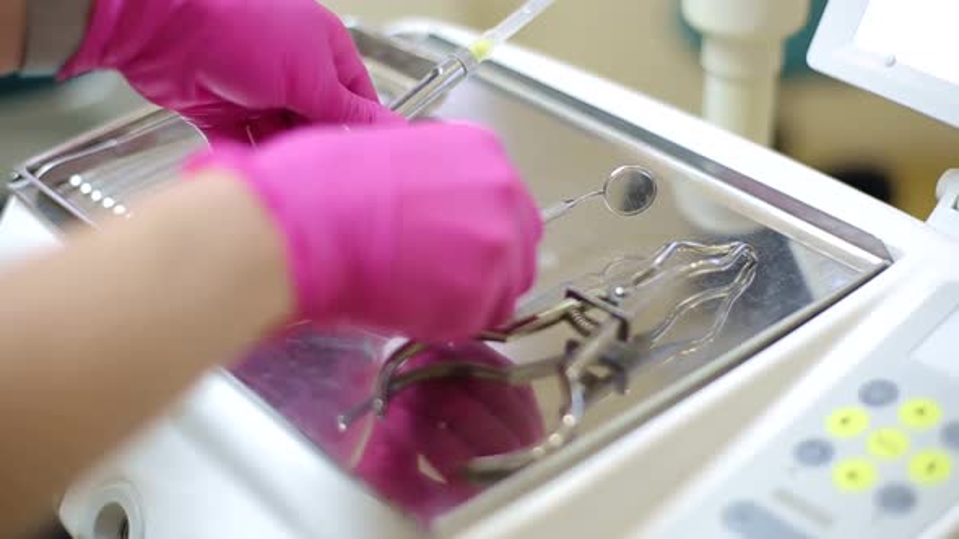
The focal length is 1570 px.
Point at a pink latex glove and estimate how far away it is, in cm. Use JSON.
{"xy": [397, 224], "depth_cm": 50.8}
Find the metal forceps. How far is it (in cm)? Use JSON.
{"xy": [589, 353], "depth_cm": 56.9}
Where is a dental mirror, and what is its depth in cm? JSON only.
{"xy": [615, 194], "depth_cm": 67.7}
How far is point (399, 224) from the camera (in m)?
0.51
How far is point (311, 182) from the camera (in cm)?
49.8
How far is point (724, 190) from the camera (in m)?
0.67
